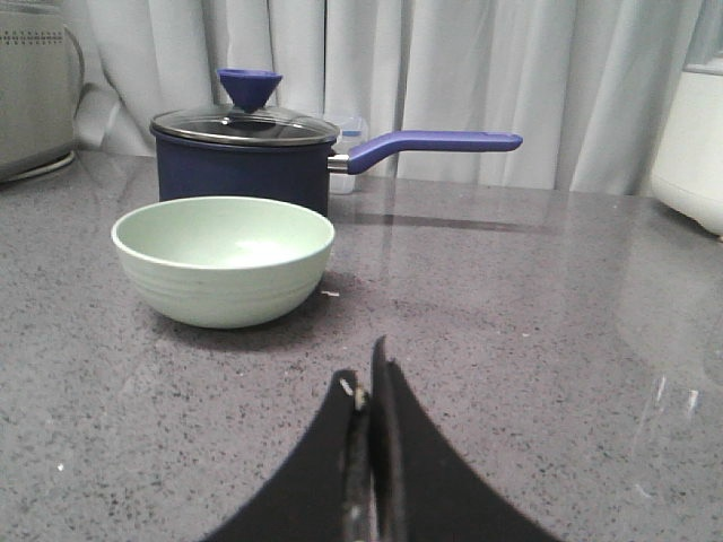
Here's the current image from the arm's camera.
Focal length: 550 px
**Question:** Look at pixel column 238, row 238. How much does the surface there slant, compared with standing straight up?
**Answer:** 20 deg

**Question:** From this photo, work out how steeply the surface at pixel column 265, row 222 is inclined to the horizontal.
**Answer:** 78 deg

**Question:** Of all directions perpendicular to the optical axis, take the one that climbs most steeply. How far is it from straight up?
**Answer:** 23 deg

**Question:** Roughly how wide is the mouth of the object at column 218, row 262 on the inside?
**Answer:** 13 cm

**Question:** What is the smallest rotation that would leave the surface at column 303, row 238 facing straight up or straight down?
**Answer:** 75 deg

